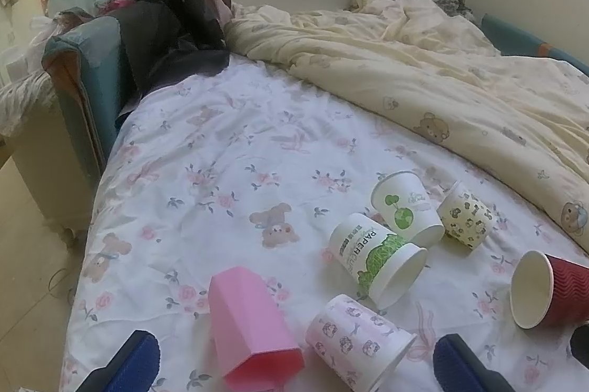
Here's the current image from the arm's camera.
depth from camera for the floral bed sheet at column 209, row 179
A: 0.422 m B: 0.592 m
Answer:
A
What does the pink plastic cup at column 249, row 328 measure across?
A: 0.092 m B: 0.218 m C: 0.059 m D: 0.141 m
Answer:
C
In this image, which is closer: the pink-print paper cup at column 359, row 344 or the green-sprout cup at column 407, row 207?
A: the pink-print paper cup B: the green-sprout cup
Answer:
A
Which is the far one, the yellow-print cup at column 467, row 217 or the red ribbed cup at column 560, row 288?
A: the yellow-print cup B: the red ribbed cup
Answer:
A
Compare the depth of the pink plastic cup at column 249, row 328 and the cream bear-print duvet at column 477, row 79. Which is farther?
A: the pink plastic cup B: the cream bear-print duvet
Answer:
B
